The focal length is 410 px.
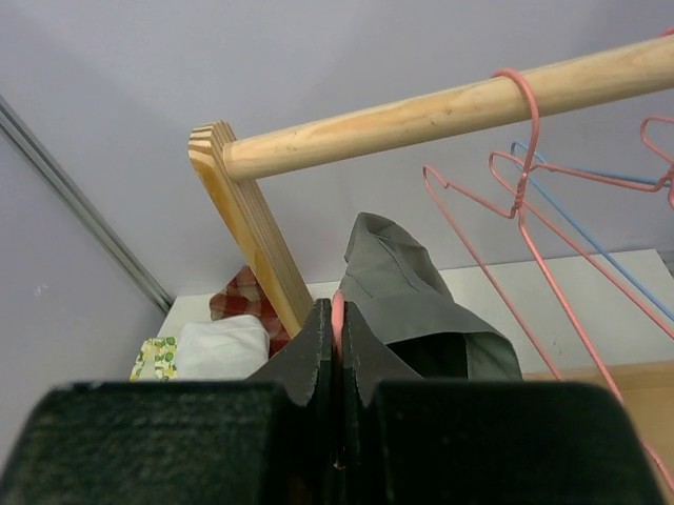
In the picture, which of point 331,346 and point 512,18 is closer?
point 331,346

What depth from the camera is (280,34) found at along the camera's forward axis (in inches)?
23.52

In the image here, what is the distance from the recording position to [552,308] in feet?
2.49

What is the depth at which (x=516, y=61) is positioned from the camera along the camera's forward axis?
1.927 feet

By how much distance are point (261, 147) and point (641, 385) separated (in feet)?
2.18

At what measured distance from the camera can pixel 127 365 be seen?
959 mm

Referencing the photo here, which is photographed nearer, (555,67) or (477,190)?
(555,67)

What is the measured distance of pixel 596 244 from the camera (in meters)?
0.80

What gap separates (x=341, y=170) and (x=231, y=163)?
19.26 inches

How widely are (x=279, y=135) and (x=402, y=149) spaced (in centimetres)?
47.0

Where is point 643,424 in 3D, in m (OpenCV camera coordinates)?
(0.433, 0.239, 0.582)

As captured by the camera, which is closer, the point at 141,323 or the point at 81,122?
the point at 81,122

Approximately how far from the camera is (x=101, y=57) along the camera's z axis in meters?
0.65

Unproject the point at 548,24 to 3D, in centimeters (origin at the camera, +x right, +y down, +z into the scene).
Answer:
(28.0, -31.4, 55.1)

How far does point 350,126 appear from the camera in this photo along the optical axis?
0.26 m

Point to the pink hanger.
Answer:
[337, 305]

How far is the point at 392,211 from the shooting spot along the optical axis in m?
0.80

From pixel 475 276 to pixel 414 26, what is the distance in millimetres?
497
